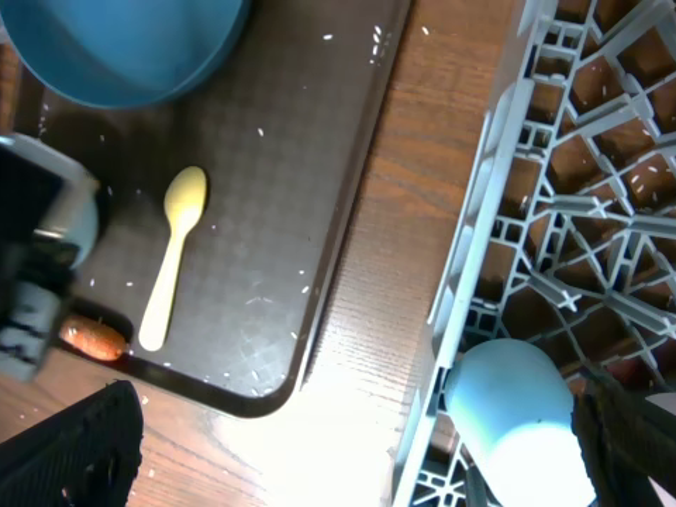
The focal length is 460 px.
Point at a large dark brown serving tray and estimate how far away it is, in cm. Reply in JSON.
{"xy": [273, 126], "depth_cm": 35.5}
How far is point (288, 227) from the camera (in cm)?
36.2
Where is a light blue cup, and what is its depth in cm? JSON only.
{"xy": [120, 54], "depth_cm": 36.7}
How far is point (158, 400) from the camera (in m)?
0.402
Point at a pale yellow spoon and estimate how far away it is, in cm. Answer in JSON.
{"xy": [186, 195], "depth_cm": 36.5}
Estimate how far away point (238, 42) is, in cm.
35.3
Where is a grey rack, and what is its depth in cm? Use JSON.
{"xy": [665, 269], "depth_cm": 29.8}
